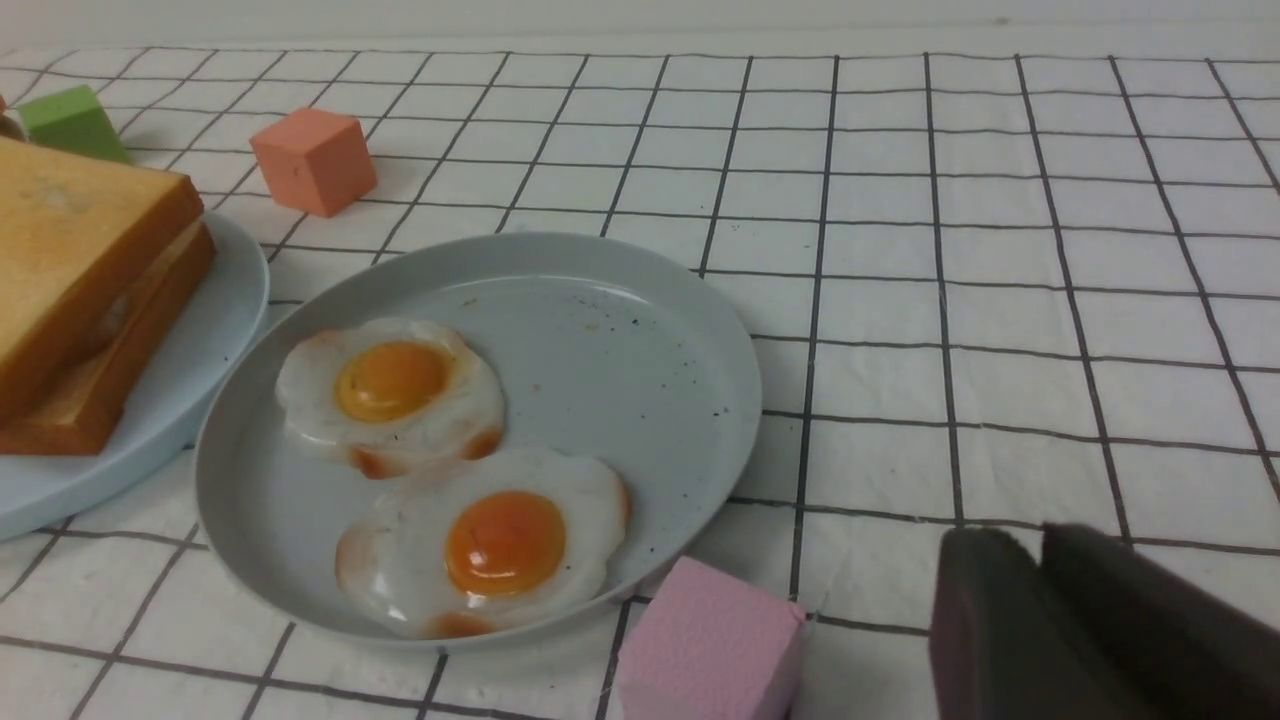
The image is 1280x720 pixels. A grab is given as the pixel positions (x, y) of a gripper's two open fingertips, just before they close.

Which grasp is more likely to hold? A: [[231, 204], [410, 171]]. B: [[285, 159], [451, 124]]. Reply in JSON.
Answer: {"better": "A", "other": "slips"}

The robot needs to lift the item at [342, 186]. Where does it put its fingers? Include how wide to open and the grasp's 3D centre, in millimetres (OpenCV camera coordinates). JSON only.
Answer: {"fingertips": [[249, 168], [385, 197]], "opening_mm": 82, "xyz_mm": [-164, -92, 433]}

